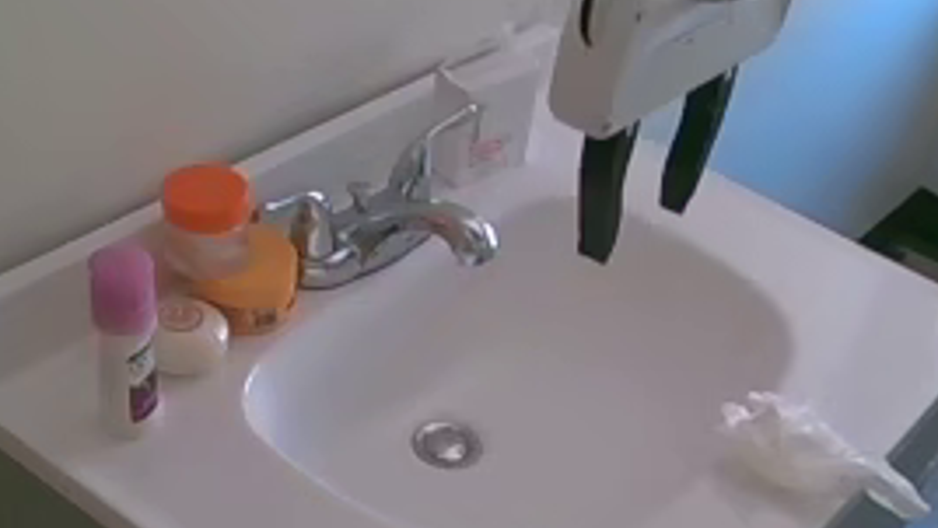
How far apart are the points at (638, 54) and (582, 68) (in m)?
0.030
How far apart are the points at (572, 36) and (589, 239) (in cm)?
14.3
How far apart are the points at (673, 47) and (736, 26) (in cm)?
6.9
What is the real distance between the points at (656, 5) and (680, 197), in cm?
18.8
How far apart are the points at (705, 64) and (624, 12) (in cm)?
10.6
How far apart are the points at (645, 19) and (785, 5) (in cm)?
16.4
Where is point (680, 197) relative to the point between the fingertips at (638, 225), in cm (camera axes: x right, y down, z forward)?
2.8, -2.1, 2.2
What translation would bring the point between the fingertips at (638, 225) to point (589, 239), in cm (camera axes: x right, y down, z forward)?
-3.2, 1.4, -3.4
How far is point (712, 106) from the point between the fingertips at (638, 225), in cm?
8.1
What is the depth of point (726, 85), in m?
0.803
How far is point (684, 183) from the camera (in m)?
0.840
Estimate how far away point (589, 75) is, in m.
0.677
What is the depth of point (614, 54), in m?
0.666
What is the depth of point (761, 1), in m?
0.770
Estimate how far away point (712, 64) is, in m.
0.757
